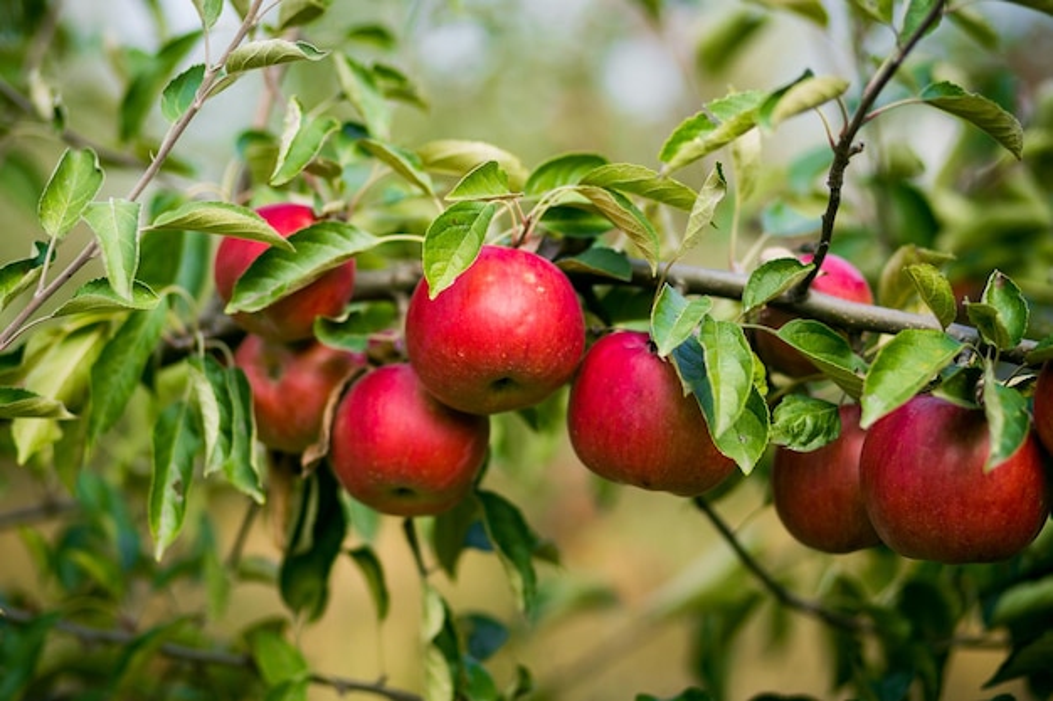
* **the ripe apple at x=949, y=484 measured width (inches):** 3
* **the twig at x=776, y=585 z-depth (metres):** 0.86
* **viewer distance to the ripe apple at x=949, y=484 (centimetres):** 62
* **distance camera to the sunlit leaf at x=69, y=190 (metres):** 0.63
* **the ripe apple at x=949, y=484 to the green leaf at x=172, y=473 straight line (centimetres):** 33
